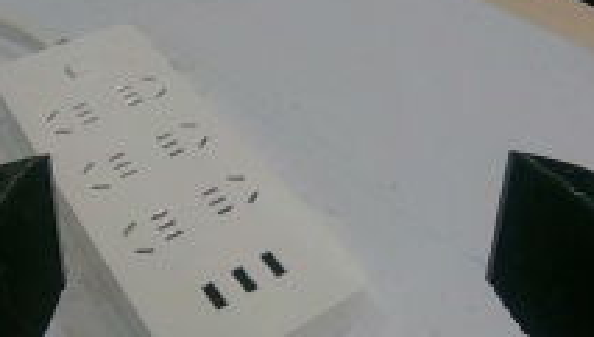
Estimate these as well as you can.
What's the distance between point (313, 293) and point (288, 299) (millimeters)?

10 mm

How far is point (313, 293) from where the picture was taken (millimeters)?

230 mm

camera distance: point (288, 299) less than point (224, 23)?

yes

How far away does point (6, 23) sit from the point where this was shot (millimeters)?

376 mm

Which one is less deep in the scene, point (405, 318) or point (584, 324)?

point (584, 324)

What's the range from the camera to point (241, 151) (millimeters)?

276 mm

